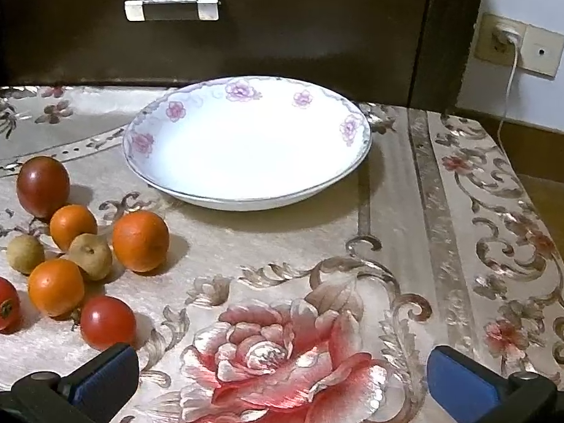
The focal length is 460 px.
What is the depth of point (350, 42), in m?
0.376
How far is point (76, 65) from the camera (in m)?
0.417
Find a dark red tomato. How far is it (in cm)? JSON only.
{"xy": [43, 185], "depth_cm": 27.0}
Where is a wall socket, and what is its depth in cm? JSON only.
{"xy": [520, 46], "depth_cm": 68.8}
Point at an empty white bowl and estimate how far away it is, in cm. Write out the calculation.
Pixel: (247, 142)
Edge pixels: (122, 147), (370, 140)
Apparent span = √((370 − 122)² + (147 − 140)²) = 248 px
Physical span ≈ 17.4 cm
Depth = focal length × physical span ÷ apparent span = 460 × 17.4 ÷ 248 = 32.3 cm
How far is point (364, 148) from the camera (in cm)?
29.6
